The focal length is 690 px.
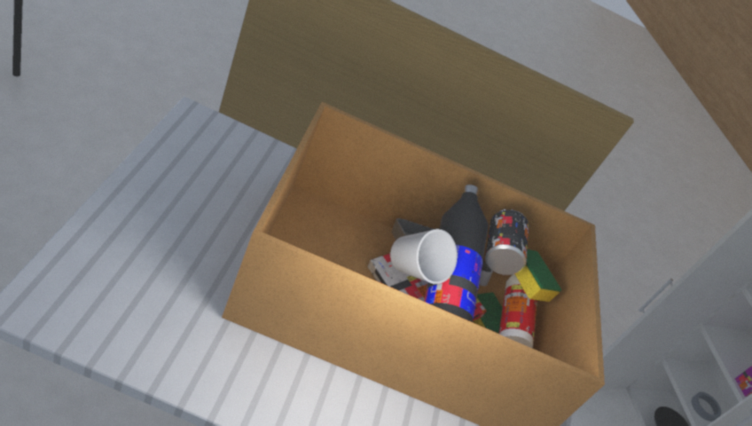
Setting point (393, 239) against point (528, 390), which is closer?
point (528, 390)

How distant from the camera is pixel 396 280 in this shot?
52.91 inches

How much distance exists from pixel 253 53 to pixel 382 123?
39.7 centimetres

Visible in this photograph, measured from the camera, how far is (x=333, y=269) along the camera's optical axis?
3.471 ft

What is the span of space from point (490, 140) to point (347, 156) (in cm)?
59.0

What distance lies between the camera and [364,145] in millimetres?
1380

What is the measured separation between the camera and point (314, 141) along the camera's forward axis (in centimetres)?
140.0

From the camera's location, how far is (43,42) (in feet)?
9.09

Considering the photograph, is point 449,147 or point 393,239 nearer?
point 393,239

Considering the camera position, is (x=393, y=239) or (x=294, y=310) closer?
(x=294, y=310)

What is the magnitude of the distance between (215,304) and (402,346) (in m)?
0.33

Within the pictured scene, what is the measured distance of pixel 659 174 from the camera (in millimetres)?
3894

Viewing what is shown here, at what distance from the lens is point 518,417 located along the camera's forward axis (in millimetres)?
1191

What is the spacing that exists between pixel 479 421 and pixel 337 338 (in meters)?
0.30

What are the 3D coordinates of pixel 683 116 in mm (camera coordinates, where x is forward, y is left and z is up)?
(4574, -2027, 635)

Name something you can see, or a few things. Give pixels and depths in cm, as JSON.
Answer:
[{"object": "can", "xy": [507, 242], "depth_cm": 125.3}, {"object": "sponge", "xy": [537, 279], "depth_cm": 130.6}]

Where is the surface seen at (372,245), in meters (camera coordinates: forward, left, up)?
(1.442, 0.008, -0.067)

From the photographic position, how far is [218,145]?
149.1 centimetres
